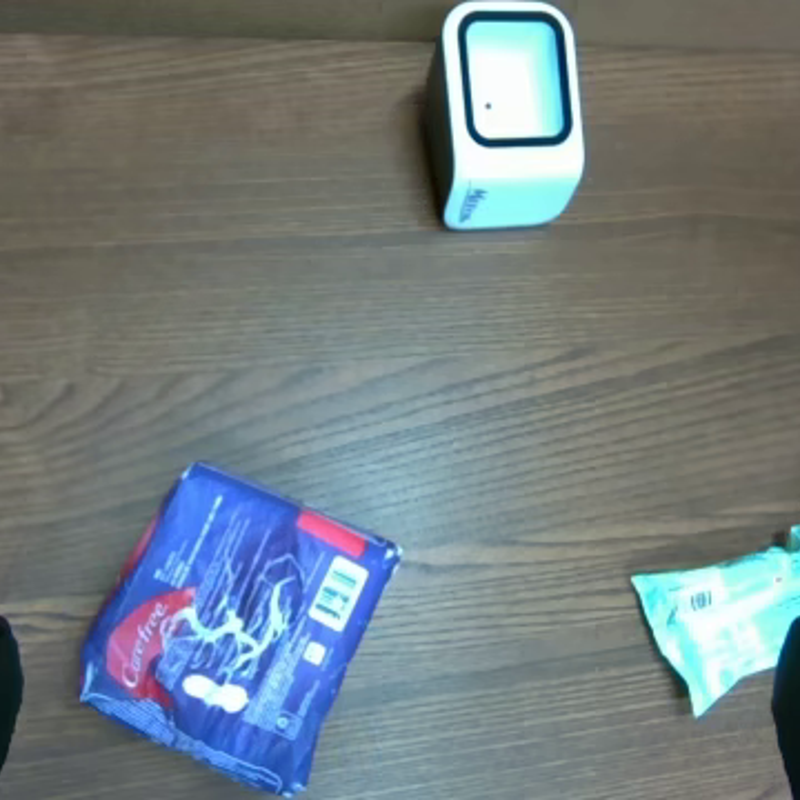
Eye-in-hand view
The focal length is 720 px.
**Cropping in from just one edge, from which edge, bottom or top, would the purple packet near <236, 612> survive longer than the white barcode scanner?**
Top

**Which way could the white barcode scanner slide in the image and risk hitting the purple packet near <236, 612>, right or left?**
Left

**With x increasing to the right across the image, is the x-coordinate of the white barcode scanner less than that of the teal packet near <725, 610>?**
Yes

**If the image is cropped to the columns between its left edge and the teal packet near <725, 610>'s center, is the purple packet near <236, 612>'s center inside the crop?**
Yes

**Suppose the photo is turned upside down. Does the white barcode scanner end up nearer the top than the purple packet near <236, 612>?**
No

